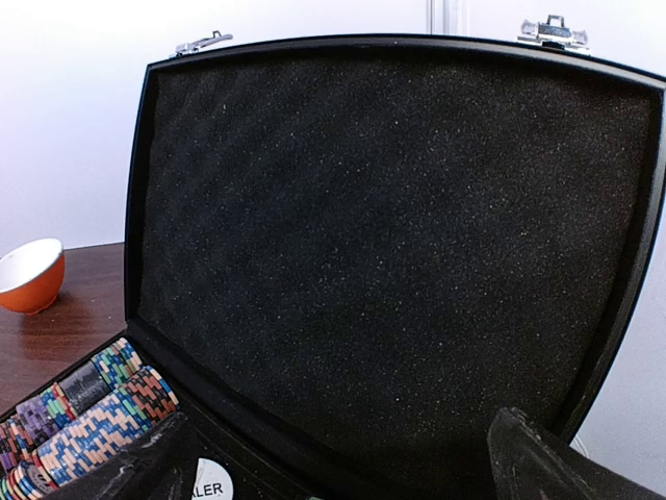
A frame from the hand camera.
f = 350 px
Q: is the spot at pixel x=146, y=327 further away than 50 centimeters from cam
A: Nope
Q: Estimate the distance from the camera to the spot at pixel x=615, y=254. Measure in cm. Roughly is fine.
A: 9 centimeters
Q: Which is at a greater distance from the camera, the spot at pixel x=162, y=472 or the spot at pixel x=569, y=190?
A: The spot at pixel x=569, y=190
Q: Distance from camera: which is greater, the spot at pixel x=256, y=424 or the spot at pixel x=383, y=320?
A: The spot at pixel x=256, y=424
